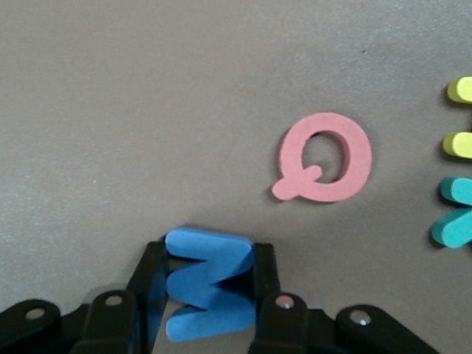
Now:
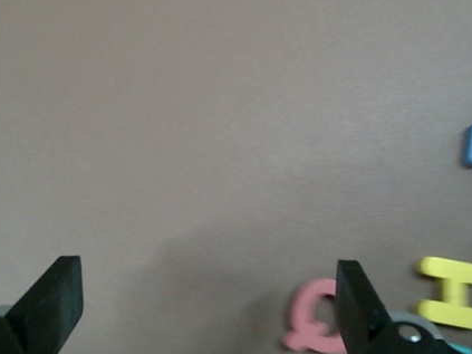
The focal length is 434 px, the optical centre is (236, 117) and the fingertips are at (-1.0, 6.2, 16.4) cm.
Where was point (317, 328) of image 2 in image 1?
[312, 173]
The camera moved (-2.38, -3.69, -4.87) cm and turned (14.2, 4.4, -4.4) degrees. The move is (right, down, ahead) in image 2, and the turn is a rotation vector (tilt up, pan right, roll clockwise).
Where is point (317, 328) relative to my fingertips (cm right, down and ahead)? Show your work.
Same point in image 1: (312, 173)
Lens distortion: small
Corrected for the turn = (312, 173) rotated by (-14.2, -4.4, 4.4) degrees = (273, 292)
Parallax in x = 273 − 317 = -44 px
Pixels from centre = 273 − 236 = 37 px
Depth = (focal length × move right − pixels from centre × move ahead) / parallax = (434 × (-2.38) − 37 × (-4.87)) / (-44) = (-1032.92 − (-180.19)) / (-44) = -852.73 / (-44) = 19.4 cm
Right of the camera = (x − centre x) × depth / focal length = (317 − 236) × 19.4 / 434 = 3.6 cm
Down from the camera = (y − centre y) × depth / focal length = (328 − 117) × 19.4 / 434 = 9.4 cm
From the fingertips = (right, down, depth) − fingertips = (3.6, 9.4, 19.4) − (-1.0, 6.2, 16.4) = (4.6, 3.2, 3.0) cm
Between the fingers? no
